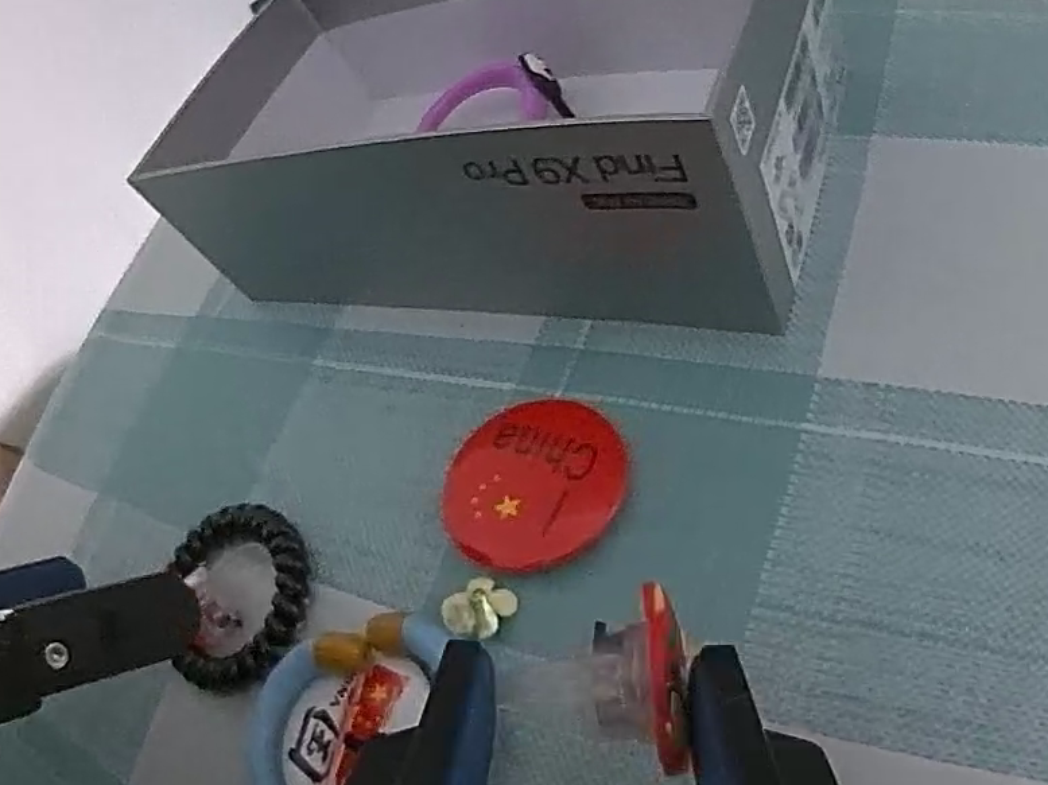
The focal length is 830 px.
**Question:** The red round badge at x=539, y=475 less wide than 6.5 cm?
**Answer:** Yep.

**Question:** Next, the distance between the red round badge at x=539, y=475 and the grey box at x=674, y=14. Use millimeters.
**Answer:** 138

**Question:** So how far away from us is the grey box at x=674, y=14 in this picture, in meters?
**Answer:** 0.211

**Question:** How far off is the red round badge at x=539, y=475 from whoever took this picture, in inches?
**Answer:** 6.9

